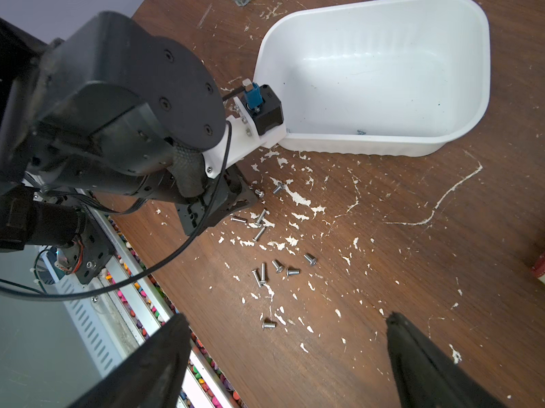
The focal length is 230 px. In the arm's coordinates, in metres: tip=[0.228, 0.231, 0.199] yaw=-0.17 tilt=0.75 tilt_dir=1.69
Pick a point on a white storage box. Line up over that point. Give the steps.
White storage box: at (375, 72)
Spot straight below the gripper: (327, 285)
Gap right in the picture: about 0.075 m
Gap up in the picture: about 0.258 m
Picture right, in the arm's axes = (cos(yaw), sin(yaw)) = (cos(-0.17), sin(-0.17)) = (0.986, -0.169)
Picture up, in the arm's axes = (-sin(yaw), cos(yaw)) = (0.169, 0.986)
Move = gap right * picture right + gap up * picture up = 0.075 * (0.986, -0.169) + 0.258 * (0.169, 0.986) = (0.118, 0.242) m
New position = tip + move = (0.228, 0.231) + (0.118, 0.242) = (0.346, 0.473) m
Length of the move = sqrt(0.118^2 + 0.242^2) = 0.269 m
Lined up before the move (within 0.02 m)? 0.269 >= 0.02, so no
